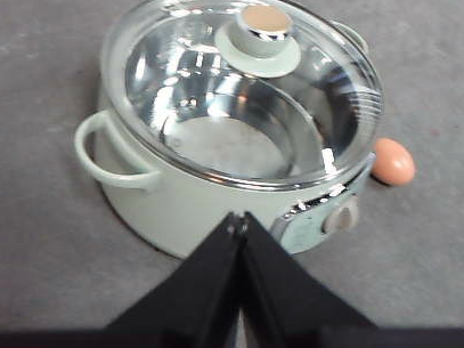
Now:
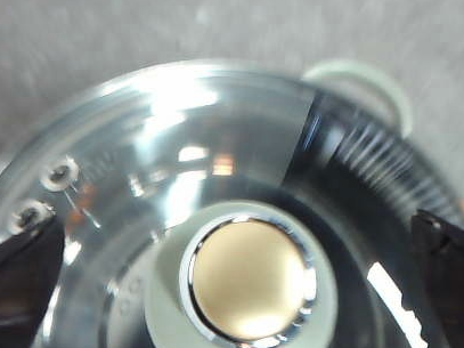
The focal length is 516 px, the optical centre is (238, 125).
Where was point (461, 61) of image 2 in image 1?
[427, 94]
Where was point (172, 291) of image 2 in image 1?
[228, 29]
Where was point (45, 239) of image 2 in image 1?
on the gripper
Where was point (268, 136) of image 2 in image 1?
hidden
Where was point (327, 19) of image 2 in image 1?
hidden
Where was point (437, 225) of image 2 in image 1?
on the gripper
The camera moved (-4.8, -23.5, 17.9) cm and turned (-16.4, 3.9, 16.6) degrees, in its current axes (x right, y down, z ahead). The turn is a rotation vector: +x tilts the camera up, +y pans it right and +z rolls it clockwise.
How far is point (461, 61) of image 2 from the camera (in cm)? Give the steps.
In image 1: (427, 94)
Lens distortion: small
Corrected for the turn = (427, 94) rotated by (16.4, -3.9, -16.6) degrees = (361, -109)
Parallax in y = -109 - 61 = -170 px
Pixels from centre = -109 - 125 = -234 px
Depth = (focal length * move down - pixels from centre * move ahead) / parallax = (516 * (-23.5) - (-234) * 17.9) / (-170) = (-12126 - (-4188.6)) / (-170) = -7937.4 / (-170) = 46.7 cm
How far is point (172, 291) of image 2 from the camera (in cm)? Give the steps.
In image 1: (228, 29)
Lens distortion: small
Corrected for the turn = (228, 29) rotated by (16.4, -3.9, -16.6) degrees = (137, -123)
Parallax in y = -123 - 291 = -414 px
Pixels from centre = -123 - 125 = -248 px
Depth = (focal length * move down - pixels from centre * move ahead) / parallax = (516 * (-23.5) - (-248) * 17.9) / (-414) = (-12126 - (-4439.2)) / (-414) = -7686.8 / (-414) = 18.6 cm
